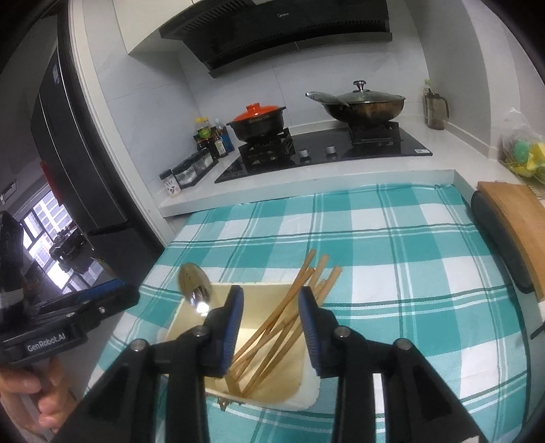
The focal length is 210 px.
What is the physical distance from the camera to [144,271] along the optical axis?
107.0 cm

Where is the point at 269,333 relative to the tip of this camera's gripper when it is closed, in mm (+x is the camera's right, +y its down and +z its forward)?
(0, 69, 80)

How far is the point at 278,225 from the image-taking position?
511 millimetres

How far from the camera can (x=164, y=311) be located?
40.2 centimetres

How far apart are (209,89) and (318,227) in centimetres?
100.0

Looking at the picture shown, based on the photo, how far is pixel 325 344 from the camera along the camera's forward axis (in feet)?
0.245

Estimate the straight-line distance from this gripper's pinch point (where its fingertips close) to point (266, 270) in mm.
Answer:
285

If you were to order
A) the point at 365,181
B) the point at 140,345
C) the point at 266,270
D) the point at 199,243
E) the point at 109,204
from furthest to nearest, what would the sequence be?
the point at 109,204 → the point at 199,243 → the point at 365,181 → the point at 266,270 → the point at 140,345

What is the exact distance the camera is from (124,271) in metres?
1.220

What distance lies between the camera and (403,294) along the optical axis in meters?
0.272

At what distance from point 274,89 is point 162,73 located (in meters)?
0.580

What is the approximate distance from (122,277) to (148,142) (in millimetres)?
1157

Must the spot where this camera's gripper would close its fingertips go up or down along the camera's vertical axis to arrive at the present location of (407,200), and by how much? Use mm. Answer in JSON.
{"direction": "up", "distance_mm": 123}

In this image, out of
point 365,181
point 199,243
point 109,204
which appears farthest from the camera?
point 109,204

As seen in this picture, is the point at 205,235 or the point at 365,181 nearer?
the point at 365,181

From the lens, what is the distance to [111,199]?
0.722 m

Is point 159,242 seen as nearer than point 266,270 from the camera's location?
No

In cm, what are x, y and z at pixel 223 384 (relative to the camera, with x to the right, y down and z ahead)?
(-6.5, 21.2, 24.0)

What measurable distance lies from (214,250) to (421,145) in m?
0.724

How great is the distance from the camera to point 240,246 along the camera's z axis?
0.494 metres

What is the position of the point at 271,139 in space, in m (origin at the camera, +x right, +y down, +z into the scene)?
(0.011, -0.384, 0.772)

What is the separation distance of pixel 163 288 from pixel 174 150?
670mm

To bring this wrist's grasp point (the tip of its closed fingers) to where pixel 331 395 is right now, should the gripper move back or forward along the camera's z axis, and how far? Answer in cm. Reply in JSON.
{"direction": "forward", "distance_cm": 7.3}

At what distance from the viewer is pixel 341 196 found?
518mm

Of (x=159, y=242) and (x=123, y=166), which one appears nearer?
(x=123, y=166)

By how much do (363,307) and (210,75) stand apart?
3.663ft

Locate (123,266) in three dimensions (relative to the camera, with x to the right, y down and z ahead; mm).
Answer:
(-976, 205, 1155)
